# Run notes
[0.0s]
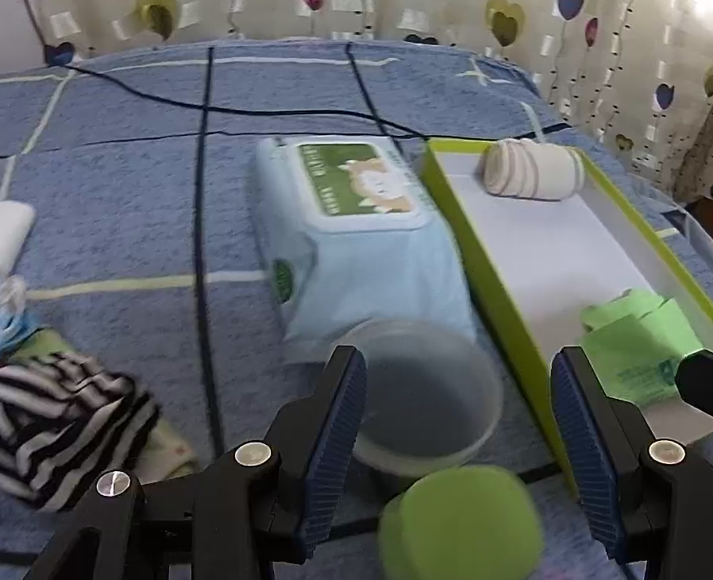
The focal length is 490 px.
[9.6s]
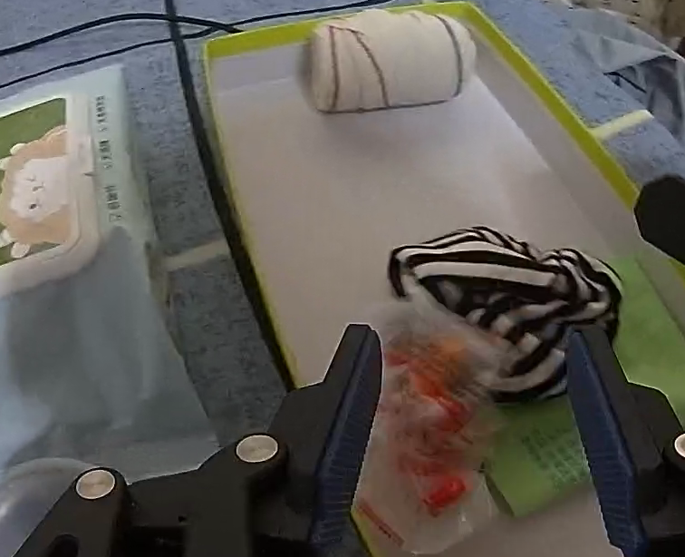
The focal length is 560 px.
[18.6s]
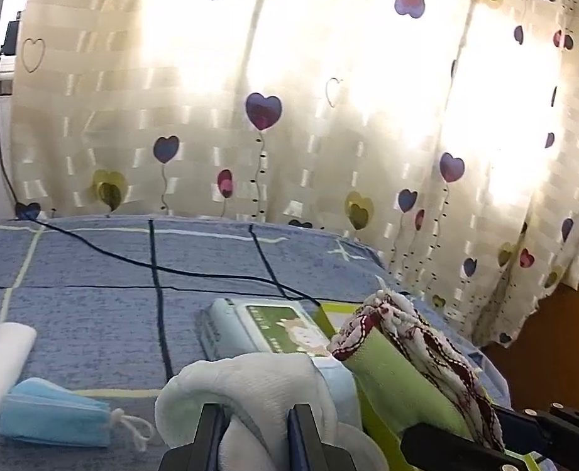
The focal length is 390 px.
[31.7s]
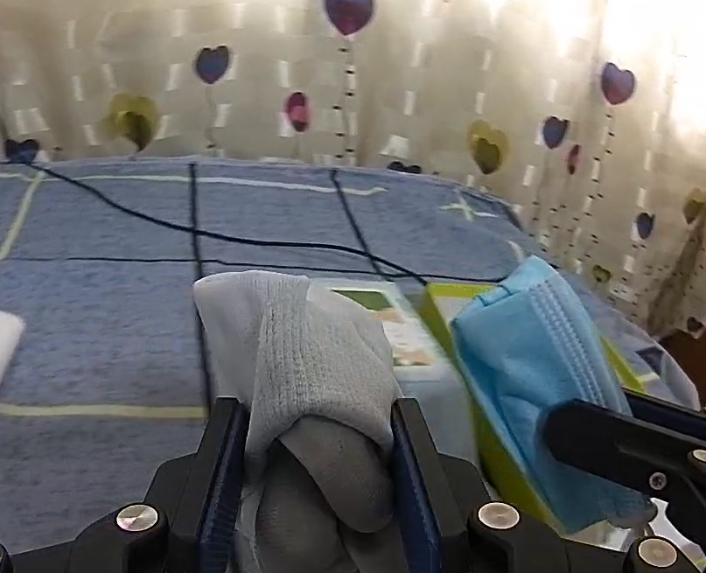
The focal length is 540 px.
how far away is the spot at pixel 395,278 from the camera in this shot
19.3 in
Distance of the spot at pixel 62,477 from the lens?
9.6 in
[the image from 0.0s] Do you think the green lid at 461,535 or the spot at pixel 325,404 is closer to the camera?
the spot at pixel 325,404
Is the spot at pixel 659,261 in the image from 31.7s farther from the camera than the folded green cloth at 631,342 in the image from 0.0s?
yes
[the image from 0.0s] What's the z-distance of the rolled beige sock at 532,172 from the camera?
13.8 in
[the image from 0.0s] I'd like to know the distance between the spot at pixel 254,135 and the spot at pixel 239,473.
14.1 in
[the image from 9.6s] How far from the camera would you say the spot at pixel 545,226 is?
9.4 in
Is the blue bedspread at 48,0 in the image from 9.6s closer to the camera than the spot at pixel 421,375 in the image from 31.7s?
no
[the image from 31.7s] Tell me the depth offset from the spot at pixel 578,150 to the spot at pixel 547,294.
-24.1 in
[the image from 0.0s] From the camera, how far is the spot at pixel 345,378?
4.3 in
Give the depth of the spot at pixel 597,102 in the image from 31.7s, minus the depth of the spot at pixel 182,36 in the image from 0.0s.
9.3 in
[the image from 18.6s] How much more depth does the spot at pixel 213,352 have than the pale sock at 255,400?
8.8 in
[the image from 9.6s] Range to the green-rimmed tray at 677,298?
7.8 in
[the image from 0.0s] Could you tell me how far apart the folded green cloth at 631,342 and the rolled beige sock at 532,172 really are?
6.1 in
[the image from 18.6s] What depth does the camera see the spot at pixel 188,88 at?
21.4 in
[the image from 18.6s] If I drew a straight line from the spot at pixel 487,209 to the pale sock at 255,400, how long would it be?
34.0 in
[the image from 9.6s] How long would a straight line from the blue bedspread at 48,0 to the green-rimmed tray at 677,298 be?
17.2 in
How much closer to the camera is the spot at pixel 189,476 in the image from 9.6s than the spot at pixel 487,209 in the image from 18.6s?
28.9 in
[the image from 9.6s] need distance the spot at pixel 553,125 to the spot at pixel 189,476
9.0 in
